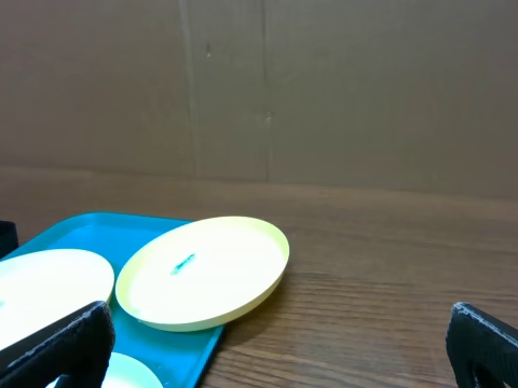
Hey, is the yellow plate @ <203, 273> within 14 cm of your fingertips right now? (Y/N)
N
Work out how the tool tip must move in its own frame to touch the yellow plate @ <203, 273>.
left by 8.7 cm; down by 17.8 cm; forward by 25.2 cm
